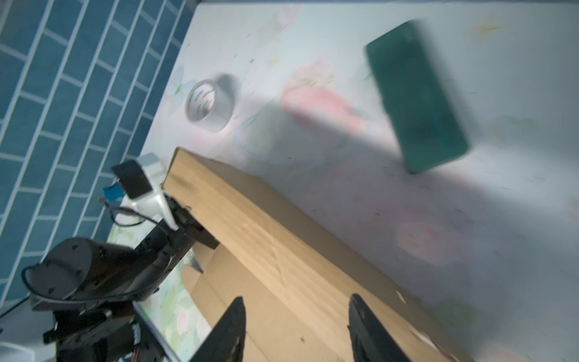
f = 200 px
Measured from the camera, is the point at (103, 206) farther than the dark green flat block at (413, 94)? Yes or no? yes
